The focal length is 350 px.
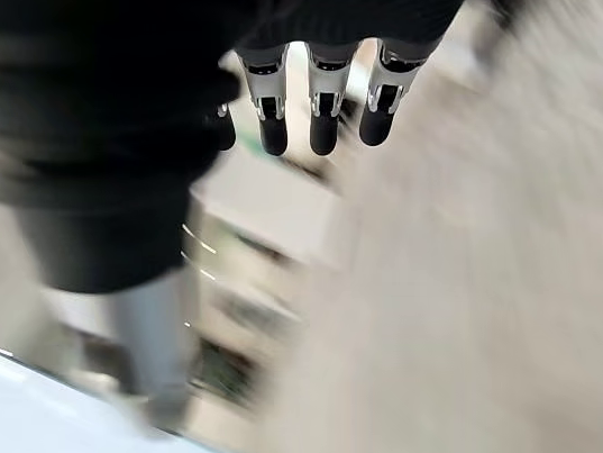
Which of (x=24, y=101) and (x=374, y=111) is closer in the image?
(x=24, y=101)

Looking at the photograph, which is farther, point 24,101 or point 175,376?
point 175,376

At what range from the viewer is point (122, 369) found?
92 mm

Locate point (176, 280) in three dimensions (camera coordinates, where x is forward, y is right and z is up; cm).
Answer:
(8.3, -3.0, -1.3)

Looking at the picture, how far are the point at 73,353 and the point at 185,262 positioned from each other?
3.9cm

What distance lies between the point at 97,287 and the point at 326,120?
0.13 metres

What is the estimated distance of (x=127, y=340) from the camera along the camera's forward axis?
85 millimetres

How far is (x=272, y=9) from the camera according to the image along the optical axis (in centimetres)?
6.5

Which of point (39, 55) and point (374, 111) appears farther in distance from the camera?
point (374, 111)

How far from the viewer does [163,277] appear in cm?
7.8

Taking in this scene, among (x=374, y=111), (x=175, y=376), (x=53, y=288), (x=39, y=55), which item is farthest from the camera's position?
(x=374, y=111)

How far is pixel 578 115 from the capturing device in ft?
3.65

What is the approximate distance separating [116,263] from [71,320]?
24mm

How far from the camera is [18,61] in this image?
0.152 ft

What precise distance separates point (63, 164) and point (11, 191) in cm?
1.1

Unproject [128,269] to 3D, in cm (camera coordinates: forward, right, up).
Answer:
(7.1, -3.5, -0.9)

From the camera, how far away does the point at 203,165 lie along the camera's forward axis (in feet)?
0.22

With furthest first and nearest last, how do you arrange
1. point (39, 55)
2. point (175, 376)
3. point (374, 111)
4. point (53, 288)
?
point (374, 111)
point (175, 376)
point (53, 288)
point (39, 55)

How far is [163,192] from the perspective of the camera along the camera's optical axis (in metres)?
0.06

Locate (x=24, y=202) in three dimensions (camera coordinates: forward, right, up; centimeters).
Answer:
(5.8, -4.6, 0.4)

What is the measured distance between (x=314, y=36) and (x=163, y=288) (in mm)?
69

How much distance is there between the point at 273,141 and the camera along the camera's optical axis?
18.0 cm

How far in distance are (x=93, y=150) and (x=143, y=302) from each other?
0.04m
